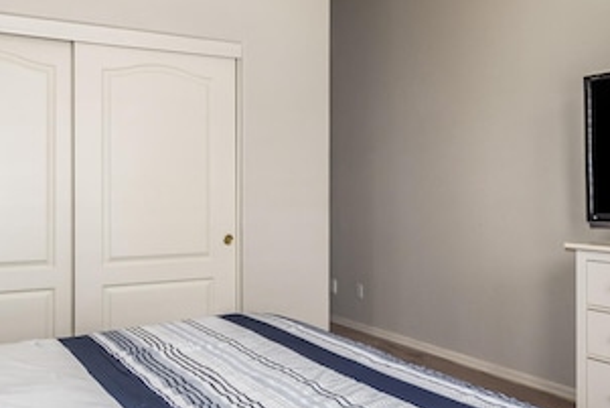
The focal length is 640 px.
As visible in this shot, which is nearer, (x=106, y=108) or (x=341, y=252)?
(x=106, y=108)

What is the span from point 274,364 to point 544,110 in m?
2.50

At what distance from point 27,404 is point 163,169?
1870 mm

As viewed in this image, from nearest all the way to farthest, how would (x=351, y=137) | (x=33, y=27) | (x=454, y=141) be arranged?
1. (x=33, y=27)
2. (x=454, y=141)
3. (x=351, y=137)

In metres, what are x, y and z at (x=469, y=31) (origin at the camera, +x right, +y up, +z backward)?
(1.06, 1.12, -4.08)

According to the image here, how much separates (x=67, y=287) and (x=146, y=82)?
1.07 meters

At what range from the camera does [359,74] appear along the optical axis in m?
5.09

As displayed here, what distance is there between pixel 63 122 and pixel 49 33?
0.42 m

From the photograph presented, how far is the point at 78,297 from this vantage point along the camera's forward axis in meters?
3.08

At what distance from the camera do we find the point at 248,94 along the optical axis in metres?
3.49

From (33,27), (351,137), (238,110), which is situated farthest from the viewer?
(351,137)

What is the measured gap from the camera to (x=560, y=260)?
3.59 meters

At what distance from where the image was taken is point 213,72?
11.1ft

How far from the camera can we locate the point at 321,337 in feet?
7.03

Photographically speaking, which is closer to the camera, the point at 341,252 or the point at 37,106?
the point at 37,106

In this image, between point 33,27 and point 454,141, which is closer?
point 33,27

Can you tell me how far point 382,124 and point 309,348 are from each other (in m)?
3.09

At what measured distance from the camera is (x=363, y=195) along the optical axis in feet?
16.8

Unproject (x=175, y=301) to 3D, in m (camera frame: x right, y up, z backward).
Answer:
(-0.67, -0.49, -3.36)

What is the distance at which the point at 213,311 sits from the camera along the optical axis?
11.4 ft

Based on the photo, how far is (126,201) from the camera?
3.19 meters

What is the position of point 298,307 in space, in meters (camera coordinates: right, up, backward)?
(-0.04, -0.57, -3.70)

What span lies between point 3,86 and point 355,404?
2.23 meters
